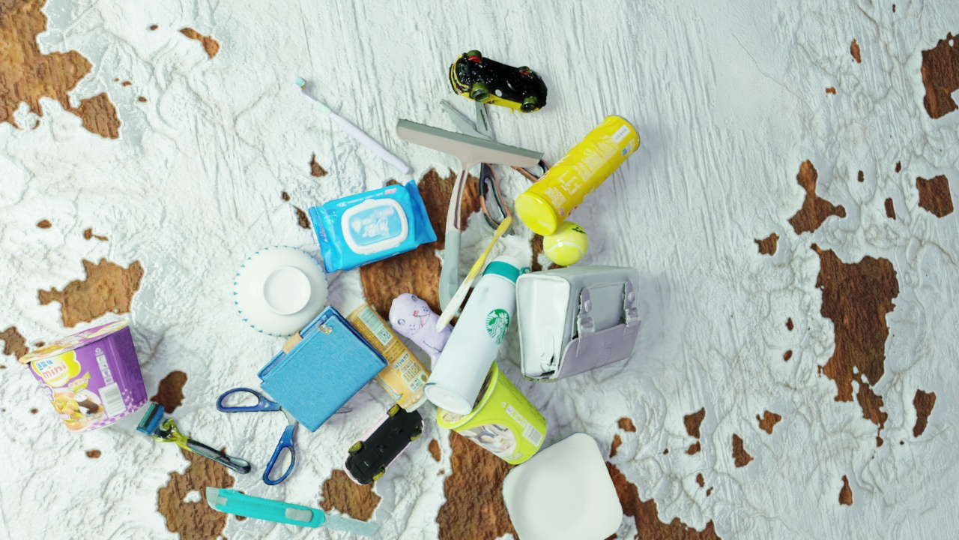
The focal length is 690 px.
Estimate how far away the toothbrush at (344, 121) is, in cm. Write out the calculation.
Opposite edges: (295, 81), (408, 174)
Actual size parallel to the image plane: about 19.5 cm
Apparent size = sqrt((408 - 295)^2 + (174 - 81)^2) = 146 px
Distance = focal length * actual size / apparent size = 690 * 19.5 / 146 = 92.2 cm
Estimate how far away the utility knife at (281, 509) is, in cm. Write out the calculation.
Opposite edges: (205, 495), (375, 533)
Actual size parallel to the image plane: about 21.9 cm
Apparent size = sqrt((375 - 205)^2 + (533 - 495)^2) = 174 px
Distance = focal length * actual size / apparent size = 690 * 21.9 / 174 = 86.8 cm
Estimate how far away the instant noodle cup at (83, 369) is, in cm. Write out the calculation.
Opposite edges: (19, 361), (127, 322)
Actual size parallel to the image plane: about 12.8 cm
Apparent size = sqrt((127 - 19)^2 + (361 - 322)^2) = 115 px
Distance = focal length * actual size / apparent size = 690 * 12.8 / 115 = 76.8 cm
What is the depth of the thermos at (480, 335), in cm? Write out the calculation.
Opposite edges: (513, 257), (442, 409)
Actual size parallel to the image plane: about 22.1 cm
Apparent size = sqrt((513 - 442)^2 + (409 - 257)^2) = 168 px
Distance = focal length * actual size / apparent size = 690 * 22.1 / 168 = 90.8 cm
